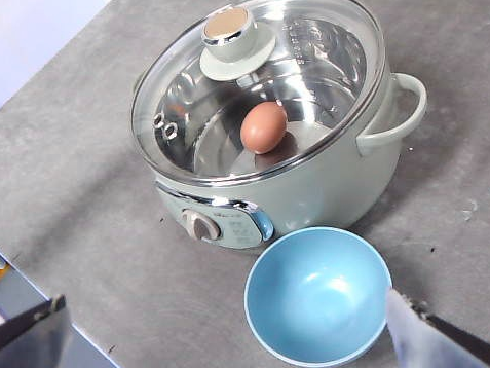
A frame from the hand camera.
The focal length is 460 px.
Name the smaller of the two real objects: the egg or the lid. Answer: the egg
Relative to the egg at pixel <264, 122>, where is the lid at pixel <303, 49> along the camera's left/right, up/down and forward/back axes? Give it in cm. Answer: 3.8 cm to the right, 7.0 cm up, 0.0 cm forward
